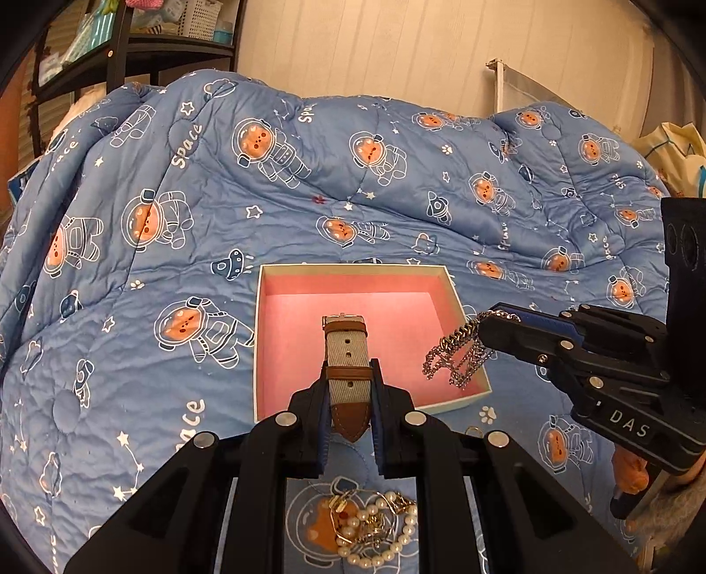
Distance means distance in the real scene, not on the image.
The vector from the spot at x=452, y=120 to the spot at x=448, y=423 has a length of 59 centimeters.
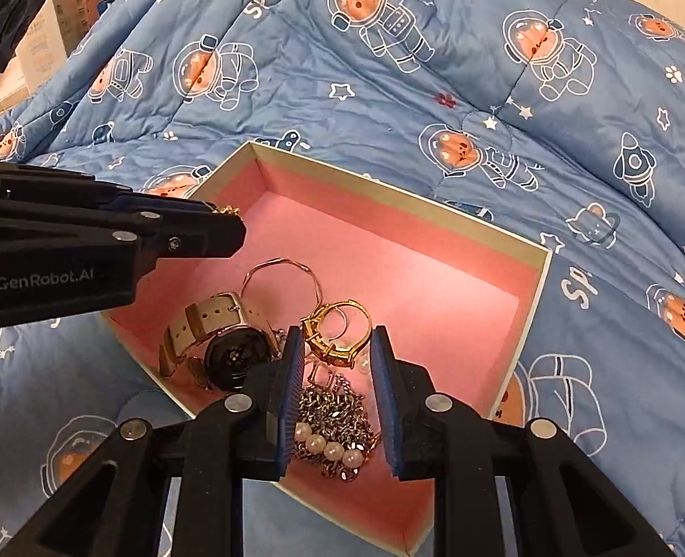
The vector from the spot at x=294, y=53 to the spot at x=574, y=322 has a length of 36 centimeters.
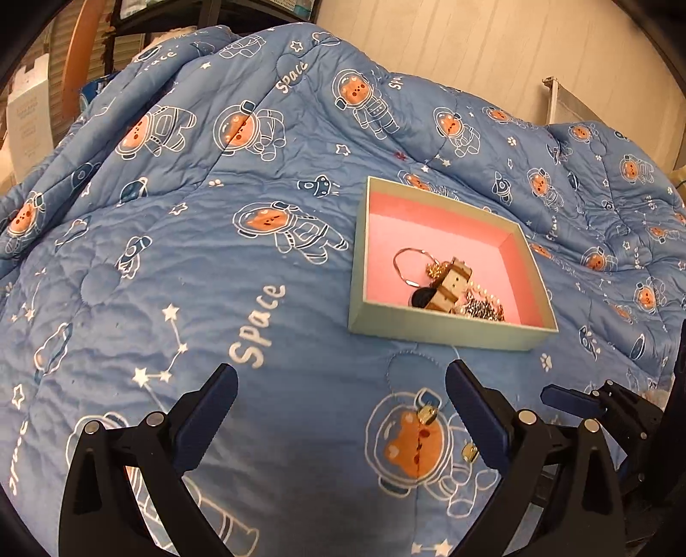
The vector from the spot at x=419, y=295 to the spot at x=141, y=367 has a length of 23 centimeters.
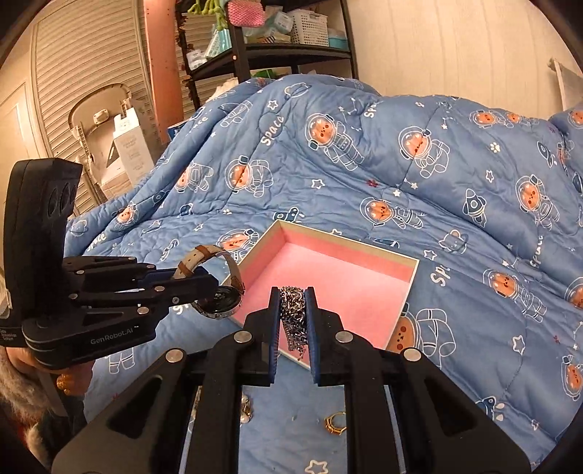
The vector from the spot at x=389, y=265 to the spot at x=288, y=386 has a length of 18 centimeters.
